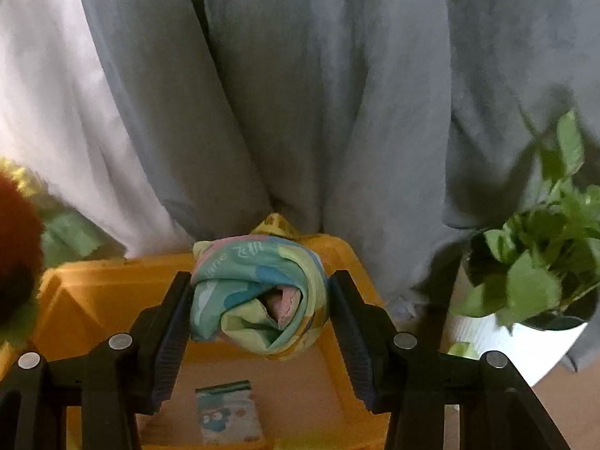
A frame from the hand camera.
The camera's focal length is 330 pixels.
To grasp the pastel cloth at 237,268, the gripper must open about 1.6 in.
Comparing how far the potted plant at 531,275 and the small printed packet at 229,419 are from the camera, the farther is the small printed packet.
